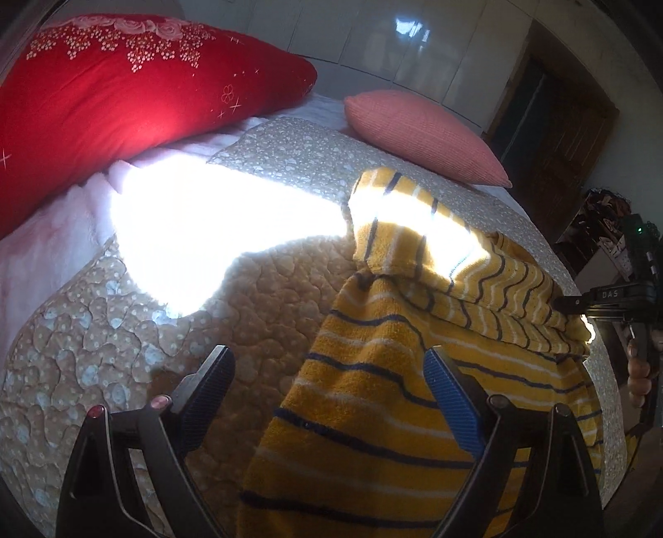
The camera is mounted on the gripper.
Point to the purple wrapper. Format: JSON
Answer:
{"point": null}
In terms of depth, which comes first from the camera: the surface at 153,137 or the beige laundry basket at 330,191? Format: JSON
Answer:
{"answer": null}
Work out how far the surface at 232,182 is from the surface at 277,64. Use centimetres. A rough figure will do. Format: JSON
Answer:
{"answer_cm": 39}
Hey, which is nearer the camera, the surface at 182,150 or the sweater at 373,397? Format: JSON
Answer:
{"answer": "sweater at 373,397"}
